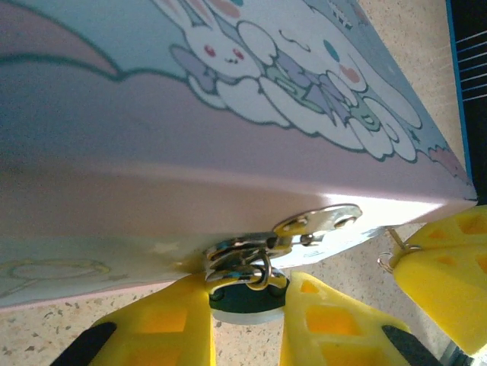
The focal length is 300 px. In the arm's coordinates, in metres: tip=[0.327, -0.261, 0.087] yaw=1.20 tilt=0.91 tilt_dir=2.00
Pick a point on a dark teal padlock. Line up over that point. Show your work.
Dark teal padlock: pixel (245, 301)
Spot straight below the gripper: (247, 291)
Error right in the picture ~ -0.006 m
Error up in the picture ~ 0.000 m
Picture right, in the arm's axes = (cos(yaw), sin(yaw)) = (cos(1.20), sin(1.20)) = (0.362, 0.932)
Picture up, in the arm's axes = (-sin(yaw), cos(yaw)) = (-0.932, 0.362)
Move = error right * picture right + error up * picture up = -0.006 * (0.362, 0.932) + 0.000 * (-0.932, 0.362) = (-0.002, -0.006) m
Target = tip + move = (0.327, -0.261) + (-0.002, -0.006) = (0.325, -0.267) m
Length of the move = sqrt((-0.002)**2 + (-0.006)**2) = 0.006 m
Already lined up (within 0.02 m)? 0.006 < 0.02, so yes
